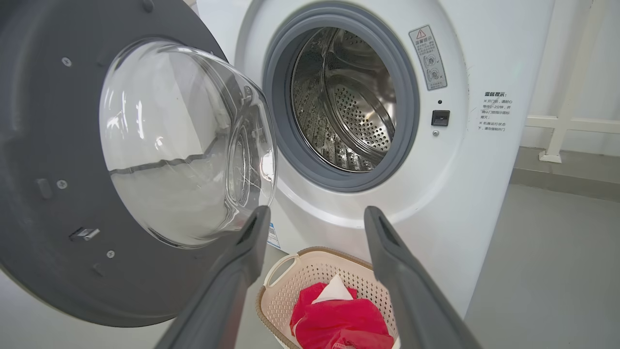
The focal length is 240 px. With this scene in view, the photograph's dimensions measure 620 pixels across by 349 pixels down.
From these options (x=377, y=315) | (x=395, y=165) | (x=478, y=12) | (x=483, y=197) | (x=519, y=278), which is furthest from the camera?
(x=519, y=278)

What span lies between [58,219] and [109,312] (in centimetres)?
10.4

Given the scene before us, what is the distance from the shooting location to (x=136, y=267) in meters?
0.24

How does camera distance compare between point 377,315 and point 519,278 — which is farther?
point 519,278

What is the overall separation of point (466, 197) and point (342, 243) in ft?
0.94

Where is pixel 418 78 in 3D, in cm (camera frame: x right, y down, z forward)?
(15.5, -13.3, 32.3)

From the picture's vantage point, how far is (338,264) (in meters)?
0.55

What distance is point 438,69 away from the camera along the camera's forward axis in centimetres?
30.3

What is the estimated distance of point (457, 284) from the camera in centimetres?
40.1

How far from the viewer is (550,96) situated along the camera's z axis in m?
0.84

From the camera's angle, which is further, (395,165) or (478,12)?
(395,165)

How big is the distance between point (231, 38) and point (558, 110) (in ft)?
3.71

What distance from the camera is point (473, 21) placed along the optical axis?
0.814 ft

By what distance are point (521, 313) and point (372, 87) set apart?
2.141 feet

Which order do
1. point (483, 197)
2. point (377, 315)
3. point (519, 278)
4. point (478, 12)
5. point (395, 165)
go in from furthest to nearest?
point (519, 278) → point (377, 315) → point (395, 165) → point (483, 197) → point (478, 12)

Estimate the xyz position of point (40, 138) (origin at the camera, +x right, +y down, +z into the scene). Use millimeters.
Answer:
(-202, -27, 170)

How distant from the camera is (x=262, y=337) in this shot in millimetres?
530

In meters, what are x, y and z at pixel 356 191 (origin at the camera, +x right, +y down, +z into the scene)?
(0.102, 0.035, 0.485)

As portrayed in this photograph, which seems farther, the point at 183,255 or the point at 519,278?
the point at 519,278

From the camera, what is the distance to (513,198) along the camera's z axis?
831 mm

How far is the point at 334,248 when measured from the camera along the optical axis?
1.866 ft

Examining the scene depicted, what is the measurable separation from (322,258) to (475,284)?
0.31 meters

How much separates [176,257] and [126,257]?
57 millimetres
